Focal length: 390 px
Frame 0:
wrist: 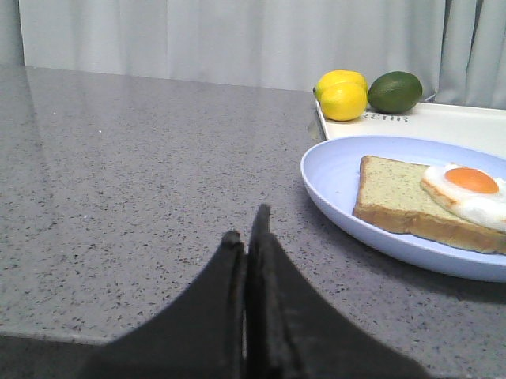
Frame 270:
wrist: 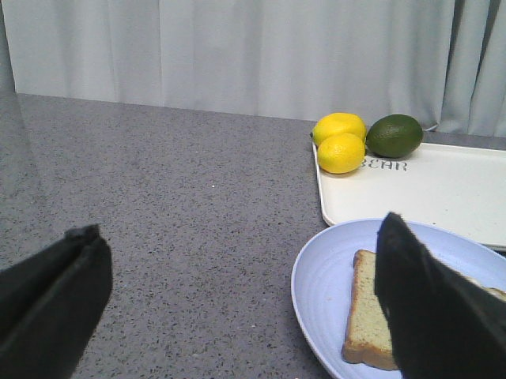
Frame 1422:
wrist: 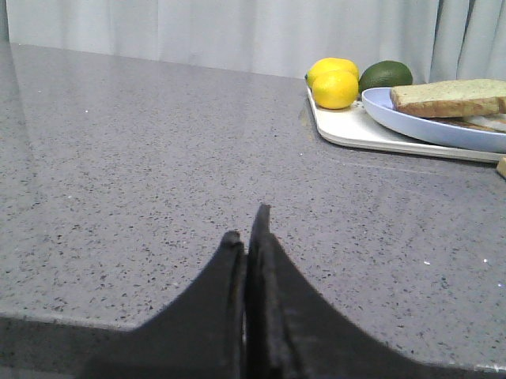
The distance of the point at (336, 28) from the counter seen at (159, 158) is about 20.1 inches.
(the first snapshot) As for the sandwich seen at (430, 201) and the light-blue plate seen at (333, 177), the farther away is the light-blue plate.
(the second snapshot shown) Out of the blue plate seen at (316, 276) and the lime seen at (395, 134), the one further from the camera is the lime.
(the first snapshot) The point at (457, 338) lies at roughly 8.1 inches from the camera.
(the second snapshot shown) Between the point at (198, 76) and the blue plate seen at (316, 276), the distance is 19.1 inches.
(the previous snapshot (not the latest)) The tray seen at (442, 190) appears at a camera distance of 21.2 inches.
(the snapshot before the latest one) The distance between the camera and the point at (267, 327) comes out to 12.7 inches.
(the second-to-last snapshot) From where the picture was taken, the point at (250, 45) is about 27.5 inches away.
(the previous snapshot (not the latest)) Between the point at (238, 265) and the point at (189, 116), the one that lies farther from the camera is the point at (189, 116).
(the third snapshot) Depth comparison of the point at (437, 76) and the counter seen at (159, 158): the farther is the point at (437, 76).
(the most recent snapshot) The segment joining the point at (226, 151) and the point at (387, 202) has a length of 6.4 inches.
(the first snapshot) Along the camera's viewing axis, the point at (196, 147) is 17.4 inches out.
